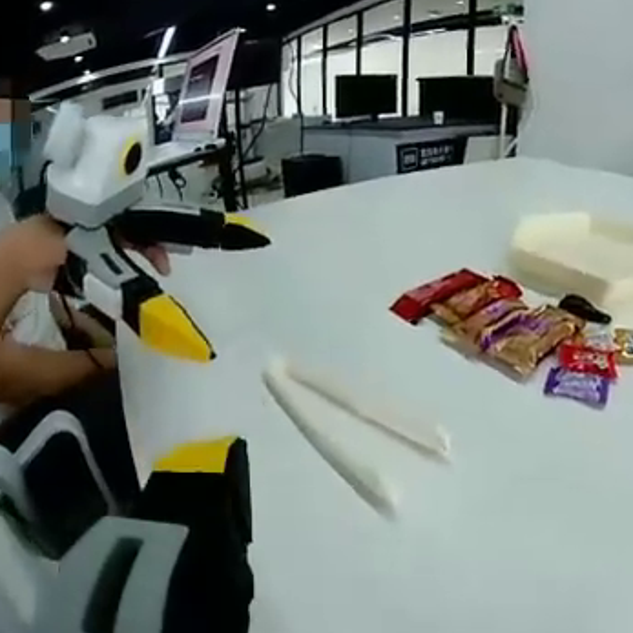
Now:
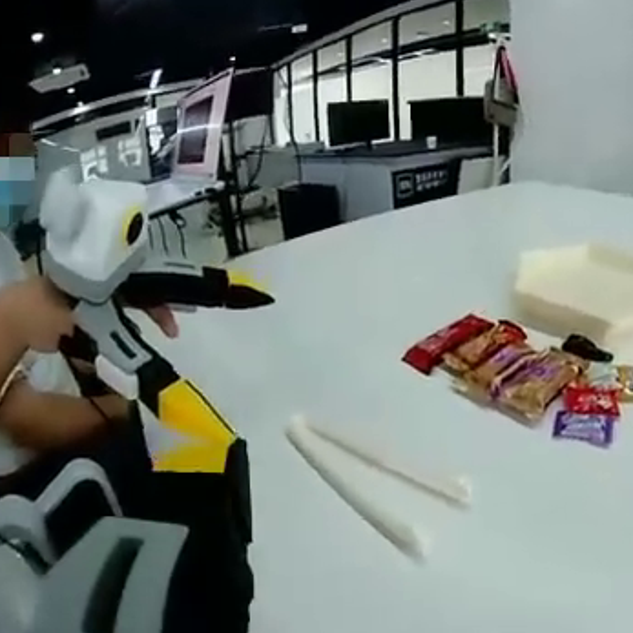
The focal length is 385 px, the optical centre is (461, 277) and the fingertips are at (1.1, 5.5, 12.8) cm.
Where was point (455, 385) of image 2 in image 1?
[443, 335]
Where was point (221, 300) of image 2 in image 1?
[217, 242]
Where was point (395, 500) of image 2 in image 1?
[371, 452]
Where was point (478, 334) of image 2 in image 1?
[471, 287]
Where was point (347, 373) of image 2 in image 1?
[333, 319]
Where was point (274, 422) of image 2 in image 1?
[254, 364]
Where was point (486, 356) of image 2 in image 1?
[477, 308]
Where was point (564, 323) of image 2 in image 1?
[561, 284]
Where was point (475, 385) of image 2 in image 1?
[464, 336]
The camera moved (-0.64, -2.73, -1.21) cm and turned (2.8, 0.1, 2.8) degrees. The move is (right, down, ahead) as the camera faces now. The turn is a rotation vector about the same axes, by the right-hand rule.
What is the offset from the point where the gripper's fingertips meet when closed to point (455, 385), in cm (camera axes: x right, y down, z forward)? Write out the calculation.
Match in image 1: (443, 335)
Lens distortion: too large to triangulate
Depth by eye ≈ 30.8 cm
Right of the camera ≈ -0.5 cm
Down from the camera ≈ 8.9 cm
From the fingertips = (right, down, depth) - fingertips = (-0.5, 8.9, 30.8) - (1.1, 5.5, 12.8) = (-1.6, 3.4, 18.0) cm
Would the fingertips close on that exact spot? no
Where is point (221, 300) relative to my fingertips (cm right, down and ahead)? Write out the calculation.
Match in image 1: (217, 242)
Lens distortion: too large to triangulate
Depth by eye ≈ 26.5 cm
Right of the camera ≈ -19.2 cm
Down from the camera ≈ 1.8 cm
From the fingertips = (right, down, depth) - fingertips = (-19.2, 1.8, 26.5) - (1.1, 5.5, 12.8) = (-20.3, -3.7, 13.7) cm
Would the fingertips close on that exact spot? no
